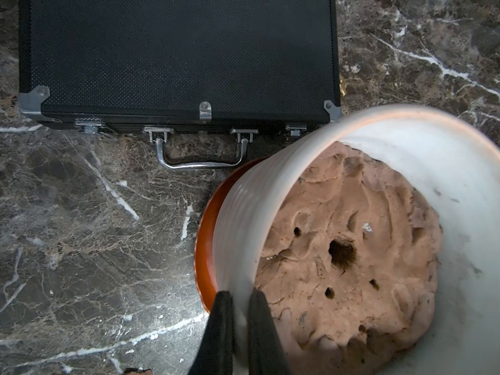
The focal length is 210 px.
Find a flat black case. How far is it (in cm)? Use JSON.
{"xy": [173, 54], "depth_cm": 19.4}
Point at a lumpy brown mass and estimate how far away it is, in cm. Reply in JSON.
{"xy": [351, 259], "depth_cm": 13.4}
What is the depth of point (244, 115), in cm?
20.6
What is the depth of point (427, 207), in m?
0.141
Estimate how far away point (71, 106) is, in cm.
17.5
